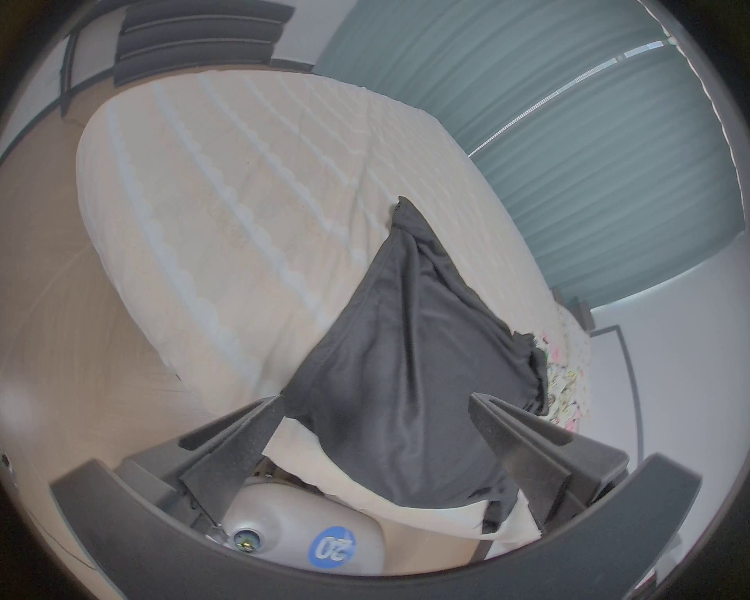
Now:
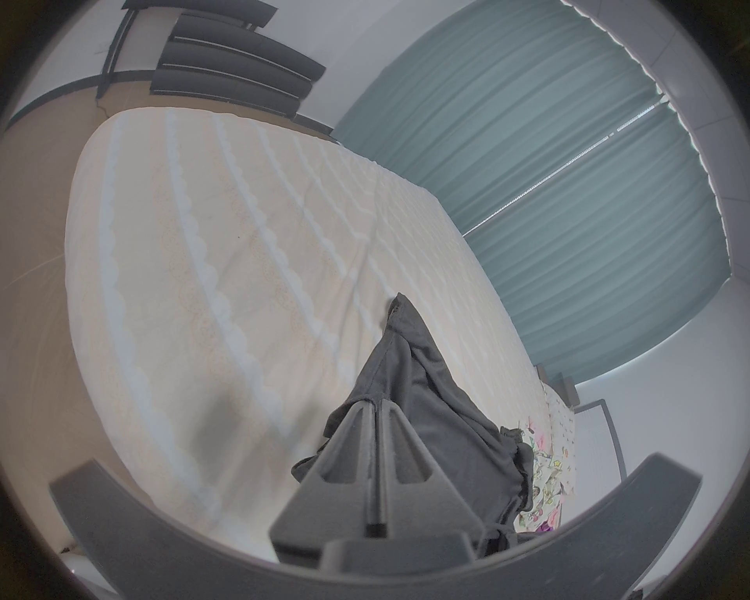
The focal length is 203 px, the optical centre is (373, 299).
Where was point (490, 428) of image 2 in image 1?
[501, 326]
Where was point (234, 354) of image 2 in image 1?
[261, 247]
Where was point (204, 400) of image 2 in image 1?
[240, 284]
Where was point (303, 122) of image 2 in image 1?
[280, 64]
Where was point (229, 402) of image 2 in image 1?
[261, 284]
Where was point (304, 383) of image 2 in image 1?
[323, 267]
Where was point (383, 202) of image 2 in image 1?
[376, 123]
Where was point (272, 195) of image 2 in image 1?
[269, 127]
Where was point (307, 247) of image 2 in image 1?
[309, 163]
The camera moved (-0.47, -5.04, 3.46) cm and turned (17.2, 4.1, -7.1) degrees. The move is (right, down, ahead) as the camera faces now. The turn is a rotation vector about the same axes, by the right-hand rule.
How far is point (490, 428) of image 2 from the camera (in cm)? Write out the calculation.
Same point in image 1: (501, 326)
Lens distortion: too large to triangulate
Depth by eye ≈ 30.5 cm
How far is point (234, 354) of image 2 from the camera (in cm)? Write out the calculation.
Same point in image 1: (261, 247)
Lens distortion: too large to triangulate
Depth by eye ≈ 12.9 cm
